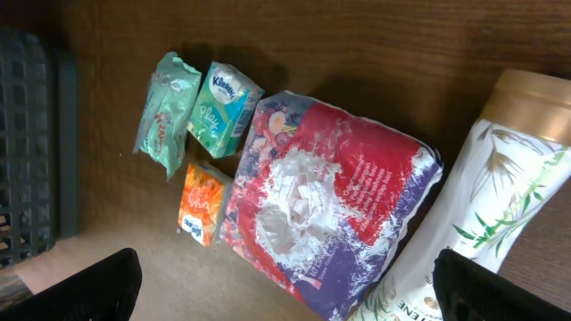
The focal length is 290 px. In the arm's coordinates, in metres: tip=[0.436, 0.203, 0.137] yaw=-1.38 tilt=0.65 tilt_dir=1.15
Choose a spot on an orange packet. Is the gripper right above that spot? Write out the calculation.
Orange packet: pixel (207, 183)
Going straight down, the gripper lands at: (361, 210)
Error right in the image ~ -0.162 m
Error up in the image ~ -0.002 m
Image right, in the arm's axes = (cos(yaw), sin(yaw)) = (cos(-1.38), sin(-1.38)) = (0.190, -0.982)
Image up, in the arm's axes = (-sin(yaw), cos(yaw)) = (0.982, 0.190)
Move = error right * image right + error up * image up = -0.162 * (0.190, -0.982) + (-0.002) * (0.982, 0.190) = (-0.033, 0.159) m
New position = tip + move = (0.436, 0.203) + (-0.033, 0.159) = (0.403, 0.362) m
Distance to move = sqrt((-0.033)**2 + 0.159**2) = 0.162 m
Lined up (within 0.02 m)? 0.162 >= 0.02, so no
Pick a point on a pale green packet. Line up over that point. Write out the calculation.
Pale green packet: pixel (175, 79)
Going straight down, the gripper lands at: (361, 210)
Error right in the image ~ -0.190 m
Error up in the image ~ 0.098 m
Image right, in the arm's axes = (cos(yaw), sin(yaw)) = (cos(-1.38), sin(-1.38)) = (0.190, -0.982)
Image up, in the arm's axes = (-sin(yaw), cos(yaw)) = (0.982, 0.190)
Move = error right * image right + error up * image up = -0.190 * (0.190, -0.982) + 0.098 * (0.982, 0.190) = (0.060, 0.205) m
New position = tip + move = (0.436, 0.203) + (0.060, 0.205) = (0.496, 0.408) m
Distance to move = sqrt(0.060**2 + 0.205**2) = 0.214 m
Lined up before moving (within 0.02 m)? 0.214 >= 0.02, so no
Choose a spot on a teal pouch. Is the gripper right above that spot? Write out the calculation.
Teal pouch: pixel (230, 94)
Going straight down, the gripper lands at: (361, 210)
Error right in the image ~ -0.129 m
Error up in the image ~ 0.081 m
Image right, in the arm's axes = (cos(yaw), sin(yaw)) = (cos(-1.38), sin(-1.38)) = (0.190, -0.982)
Image up, in the arm's axes = (-sin(yaw), cos(yaw)) = (0.982, 0.190)
Move = error right * image right + error up * image up = -0.129 * (0.190, -0.982) + 0.081 * (0.982, 0.190) = (0.055, 0.142) m
New position = tip + move = (0.436, 0.203) + (0.055, 0.142) = (0.491, 0.345) m
Distance to move = sqrt(0.055**2 + 0.142**2) = 0.152 m
Lined up (within 0.02 m)? 0.152 >= 0.02, so no
